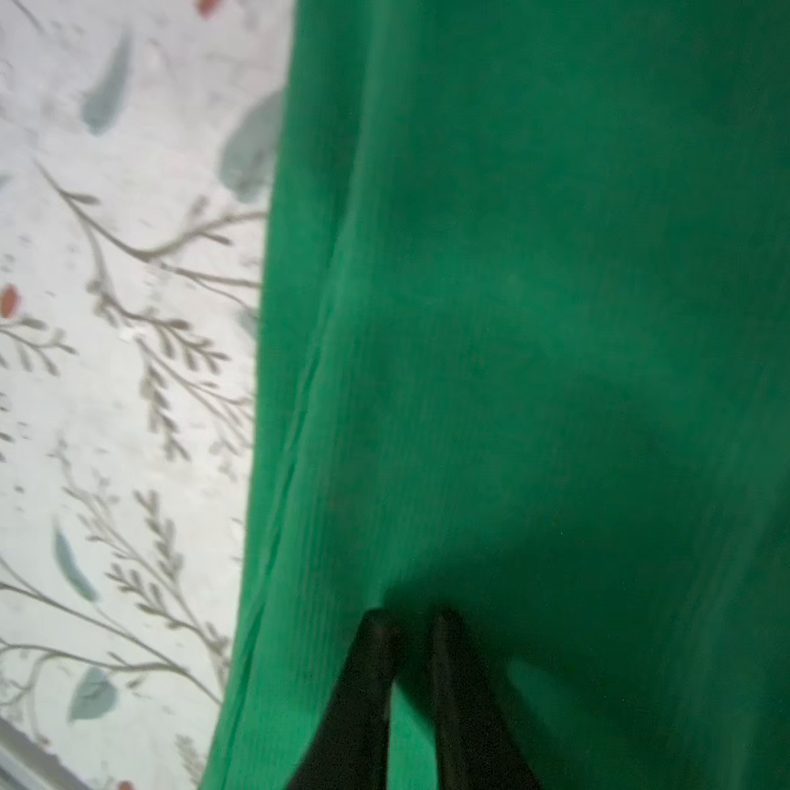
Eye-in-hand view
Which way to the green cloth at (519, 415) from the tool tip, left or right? right
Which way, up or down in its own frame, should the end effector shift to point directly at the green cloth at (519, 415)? up
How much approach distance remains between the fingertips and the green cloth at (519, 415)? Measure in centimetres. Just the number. 1.8
